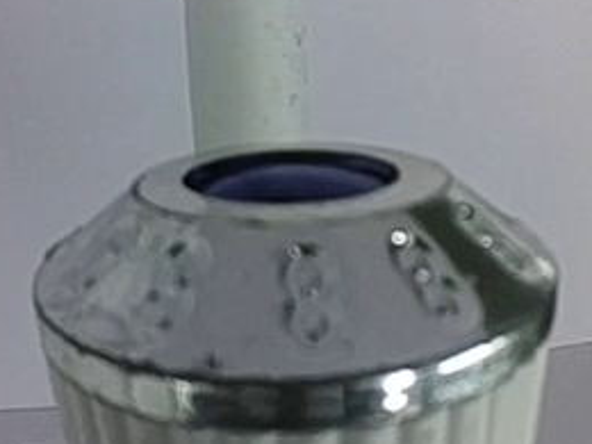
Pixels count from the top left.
Between the spot at (358, 379) and the spot at (481, 146), the one closer to the camera is the spot at (358, 379).
Looking through the camera, the spot at (581, 126) is about 27 in away.
Seen from the camera, the spot at (531, 53) lies further off than the spot at (258, 288) by about 22 in.
Measured in 3D, the distance from the spot at (258, 288) to the spot at (531, 53) is 24 in.
Comparing the spot at (360, 114) and the spot at (283, 251), the more distant object is the spot at (360, 114).
The direct distance between the spot at (581, 126) and the spot at (481, 146) works out to 4 in.
The distance from the spot at (360, 114) to the spot at (283, 251) is 23 in.
